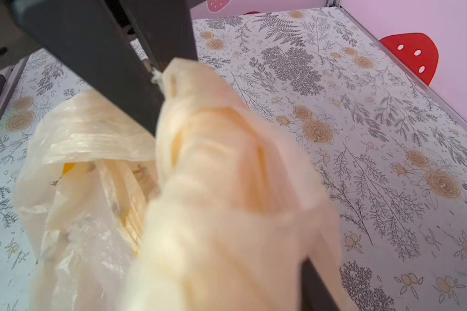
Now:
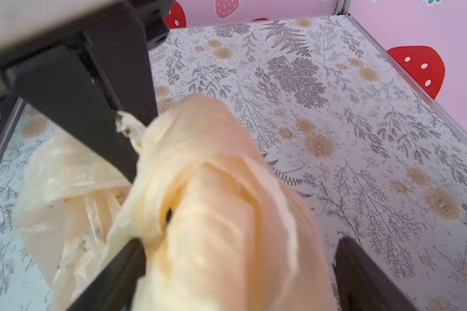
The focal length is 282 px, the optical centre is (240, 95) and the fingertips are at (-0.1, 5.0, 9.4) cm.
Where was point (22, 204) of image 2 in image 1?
[25, 173]
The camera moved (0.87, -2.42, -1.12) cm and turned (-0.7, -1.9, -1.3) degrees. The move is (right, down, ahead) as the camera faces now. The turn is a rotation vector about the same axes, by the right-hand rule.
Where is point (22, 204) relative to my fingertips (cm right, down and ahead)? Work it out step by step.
Match in image 1: (25, 173)
Lens distortion: small
With the camera's turn undone = (25, 173) rotated by (0.7, 1.9, 1.3) degrees = (38, 163)
Shift in y = 163 - 204 = -41 px
Pixels from centre = 163 - 95 = 68 px
Depth = (focal length * move down - pixels from centre * move ahead) / shift = (282 * (-2.42) - 68 * (-1.12)) / (-41) = (-682.44 - (-76.16)) / (-41) = -606.28 / (-41) = 14.8 cm
Right of the camera: about -11.4 cm
Down from the camera: about 5.4 cm
Offset = (right, down, depth) - fingertips = (-11.4, 5.4, 14.8) - (-0.1, 5.0, 9.4) = (-11.3, 0.4, 5.4) cm
Between the fingers? no
